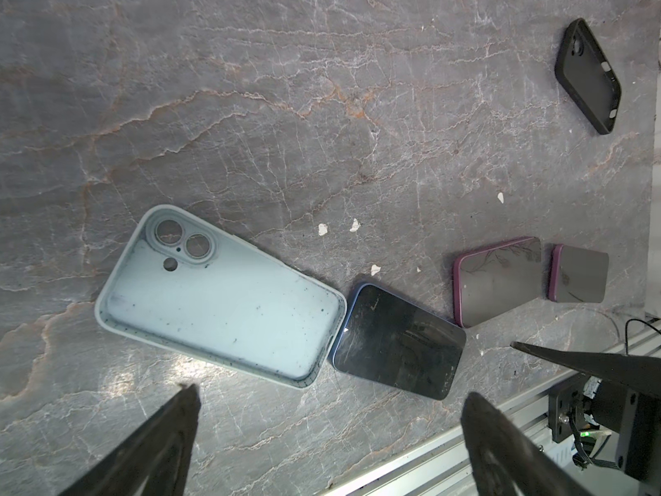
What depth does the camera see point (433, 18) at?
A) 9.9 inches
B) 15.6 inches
A) 9.9 inches
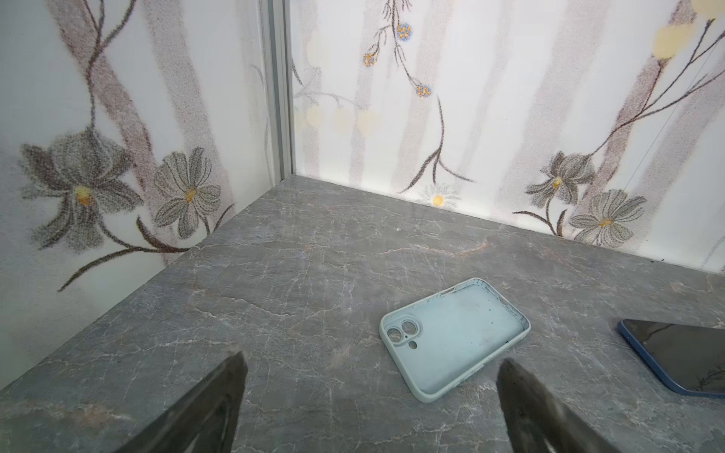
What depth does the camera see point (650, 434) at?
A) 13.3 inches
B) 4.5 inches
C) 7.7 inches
C) 7.7 inches
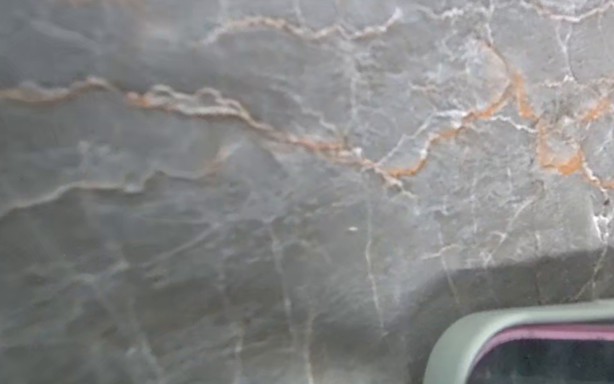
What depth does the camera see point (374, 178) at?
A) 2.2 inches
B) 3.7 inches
B) 3.7 inches
